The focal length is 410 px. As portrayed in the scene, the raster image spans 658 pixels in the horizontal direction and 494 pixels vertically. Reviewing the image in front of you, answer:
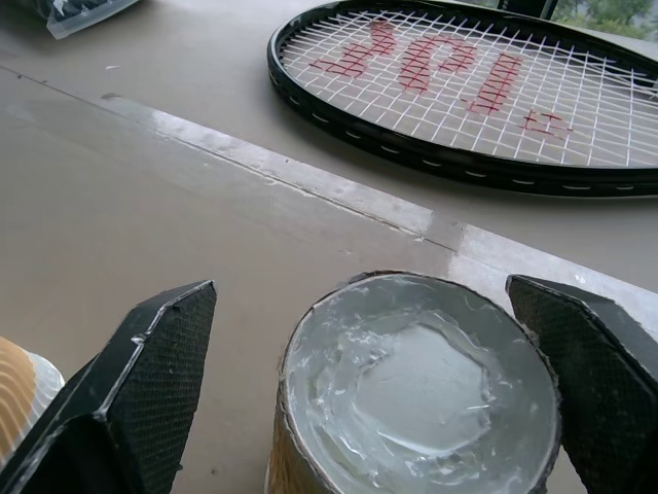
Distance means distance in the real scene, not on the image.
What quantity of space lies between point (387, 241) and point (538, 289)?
11.2cm

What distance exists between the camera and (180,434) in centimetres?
7.6

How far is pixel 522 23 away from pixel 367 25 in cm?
14.4

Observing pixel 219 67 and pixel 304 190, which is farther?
pixel 219 67

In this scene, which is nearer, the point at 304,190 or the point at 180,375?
the point at 180,375

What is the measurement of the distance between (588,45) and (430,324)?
1.271 feet

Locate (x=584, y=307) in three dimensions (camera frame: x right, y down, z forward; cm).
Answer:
(4.8, 1.1, 7.4)

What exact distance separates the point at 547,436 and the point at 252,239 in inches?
6.10

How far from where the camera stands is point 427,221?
0.206 metres

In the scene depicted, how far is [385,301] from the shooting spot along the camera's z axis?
0.081 meters

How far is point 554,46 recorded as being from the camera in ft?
1.179

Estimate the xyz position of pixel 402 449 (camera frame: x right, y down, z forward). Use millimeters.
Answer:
(13, 33, 66)

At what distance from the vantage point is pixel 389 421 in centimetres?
6.8

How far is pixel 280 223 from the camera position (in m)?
0.205

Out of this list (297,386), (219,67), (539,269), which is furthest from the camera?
(219,67)

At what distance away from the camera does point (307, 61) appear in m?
0.307

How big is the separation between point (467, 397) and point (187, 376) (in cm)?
5.3

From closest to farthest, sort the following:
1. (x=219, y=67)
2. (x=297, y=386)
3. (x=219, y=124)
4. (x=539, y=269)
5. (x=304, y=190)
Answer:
1. (x=297, y=386)
2. (x=539, y=269)
3. (x=304, y=190)
4. (x=219, y=124)
5. (x=219, y=67)

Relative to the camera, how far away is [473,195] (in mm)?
222

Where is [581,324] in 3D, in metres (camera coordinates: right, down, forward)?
(0.047, 0.014, 0.074)

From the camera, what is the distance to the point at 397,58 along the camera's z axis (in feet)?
1.065

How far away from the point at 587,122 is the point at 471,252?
0.518ft

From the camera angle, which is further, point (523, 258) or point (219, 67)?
point (219, 67)
